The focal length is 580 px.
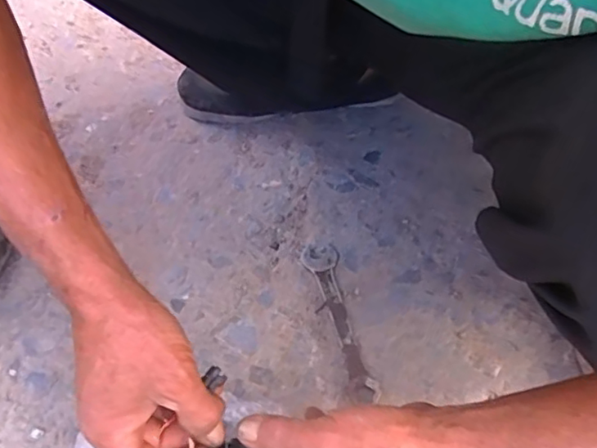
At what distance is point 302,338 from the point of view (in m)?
0.54

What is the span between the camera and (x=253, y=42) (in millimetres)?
462

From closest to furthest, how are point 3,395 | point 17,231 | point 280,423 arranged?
point 17,231
point 280,423
point 3,395

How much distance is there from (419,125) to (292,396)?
32.7 centimetres

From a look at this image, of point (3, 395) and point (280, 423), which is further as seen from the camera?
point (3, 395)

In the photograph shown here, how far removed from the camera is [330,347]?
1.756 feet

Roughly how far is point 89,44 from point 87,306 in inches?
19.86

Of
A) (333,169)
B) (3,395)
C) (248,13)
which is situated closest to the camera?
(248,13)

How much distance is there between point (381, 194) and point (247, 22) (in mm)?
237

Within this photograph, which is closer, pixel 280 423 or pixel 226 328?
pixel 280 423

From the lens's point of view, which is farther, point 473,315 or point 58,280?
point 473,315

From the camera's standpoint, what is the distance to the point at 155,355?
340mm

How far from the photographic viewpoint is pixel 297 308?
55.5 cm

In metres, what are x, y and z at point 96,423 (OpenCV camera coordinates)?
(-0.117, 0.115, 0.337)

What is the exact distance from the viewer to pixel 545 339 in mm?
523

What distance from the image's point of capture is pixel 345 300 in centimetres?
55.3

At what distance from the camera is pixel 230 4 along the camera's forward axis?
0.43 m

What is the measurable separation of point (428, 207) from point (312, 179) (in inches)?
4.91

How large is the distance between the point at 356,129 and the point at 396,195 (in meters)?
0.10

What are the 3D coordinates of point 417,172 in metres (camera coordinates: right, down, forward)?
(0.126, -0.055, 0.618)

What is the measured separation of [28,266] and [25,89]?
299 millimetres

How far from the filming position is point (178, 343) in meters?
0.35

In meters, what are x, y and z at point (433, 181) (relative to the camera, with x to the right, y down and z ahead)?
(0.142, -0.044, 0.612)
